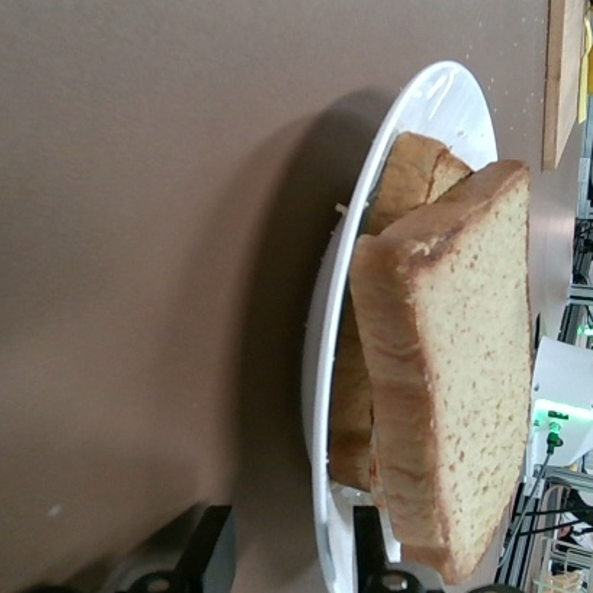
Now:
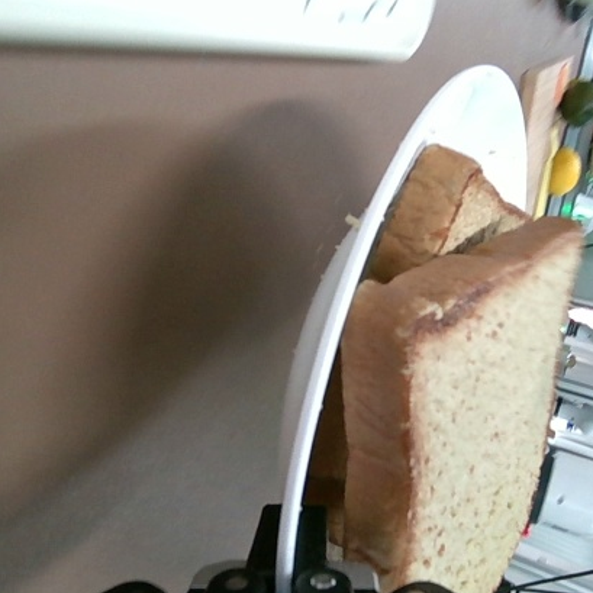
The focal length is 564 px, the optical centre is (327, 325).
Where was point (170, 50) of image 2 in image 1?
out of view
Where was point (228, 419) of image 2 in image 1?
hidden
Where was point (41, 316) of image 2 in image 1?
[136, 212]
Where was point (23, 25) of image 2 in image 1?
out of view
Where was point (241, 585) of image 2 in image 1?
on the gripper
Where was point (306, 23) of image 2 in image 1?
out of view
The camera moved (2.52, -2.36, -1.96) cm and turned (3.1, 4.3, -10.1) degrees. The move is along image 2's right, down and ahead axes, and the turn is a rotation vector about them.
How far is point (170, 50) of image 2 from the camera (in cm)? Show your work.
In image 1: out of view, so can't triangulate
Depth by eye ~ 15.6 cm
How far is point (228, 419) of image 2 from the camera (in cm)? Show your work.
In image 1: hidden, so can't triangulate
Depth by eye ~ 23.2 cm
